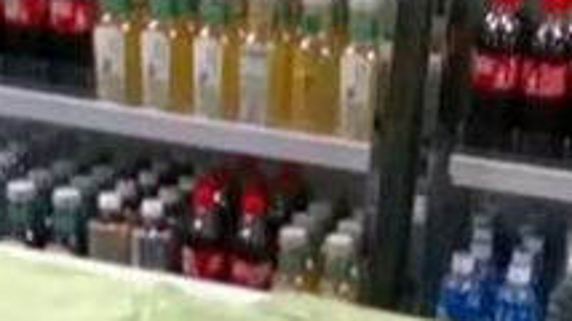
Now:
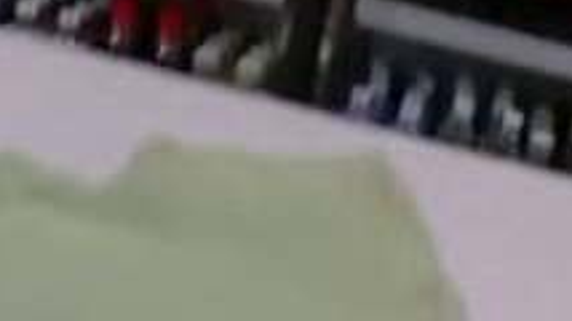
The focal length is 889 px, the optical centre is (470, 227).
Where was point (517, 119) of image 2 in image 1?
out of view
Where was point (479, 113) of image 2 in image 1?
out of view
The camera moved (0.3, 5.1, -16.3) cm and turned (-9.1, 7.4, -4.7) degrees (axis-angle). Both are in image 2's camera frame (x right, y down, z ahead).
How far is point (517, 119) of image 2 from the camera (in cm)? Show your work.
Match in image 1: out of view, so can't triangulate
Depth: about 142.3 cm
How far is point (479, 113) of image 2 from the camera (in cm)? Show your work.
Match in image 1: out of view, so can't triangulate
Depth: about 148.8 cm
